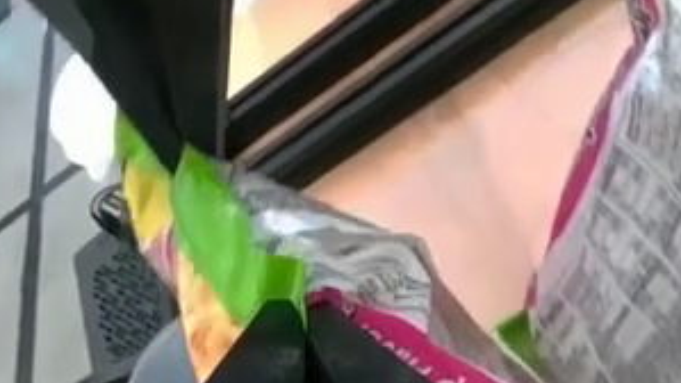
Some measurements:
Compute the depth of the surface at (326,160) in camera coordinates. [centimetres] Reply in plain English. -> Seen from the camera, the surface at (326,160) lies at a depth of 34.0 cm.
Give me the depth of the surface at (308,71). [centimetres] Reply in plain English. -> The distance from the camera to the surface at (308,71) is 36.8 cm.
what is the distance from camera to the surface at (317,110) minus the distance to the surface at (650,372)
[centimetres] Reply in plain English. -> How much farther the surface at (317,110) is than the surface at (650,372) from the camera: 16.8 cm.
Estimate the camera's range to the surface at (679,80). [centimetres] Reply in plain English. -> From the viewpoint of this photo, the surface at (679,80) is 15.5 cm away.
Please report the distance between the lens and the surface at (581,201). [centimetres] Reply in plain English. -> Along the camera's viewing axis, the surface at (581,201) is 19.3 cm out.
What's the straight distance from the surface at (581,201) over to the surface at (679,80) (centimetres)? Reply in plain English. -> The distance of the surface at (581,201) from the surface at (679,80) is about 4.5 cm.
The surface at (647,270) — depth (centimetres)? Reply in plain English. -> Relative to the camera, the surface at (647,270) sits at a depth of 17.3 cm.
